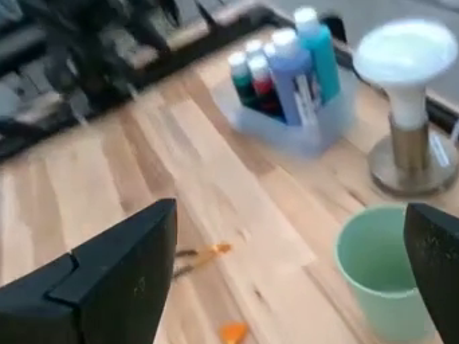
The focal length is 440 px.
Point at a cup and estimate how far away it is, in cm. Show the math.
Pixel: (373, 261)
Opposite edges: (365, 210), (395, 341)
Apparent size = sqrt((395 - 365)^2 + (341 - 210)^2) = 134 px
Physical size: about 11.7 cm
Distance = focal length * physical size / apparent size = 440 * 11.7 / 134 = 38.4 cm
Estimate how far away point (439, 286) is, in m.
0.089
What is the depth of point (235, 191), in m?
0.571
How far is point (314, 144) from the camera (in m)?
0.556
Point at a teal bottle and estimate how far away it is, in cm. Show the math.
Pixel: (316, 39)
Opposite edges: (304, 7), (335, 94)
Apparent size = sqrt((335 - 304)^2 + (94 - 7)^2) = 92 px
Physical size: about 11.5 cm
Distance = focal length * physical size / apparent size = 440 * 11.5 / 92 = 55.0 cm
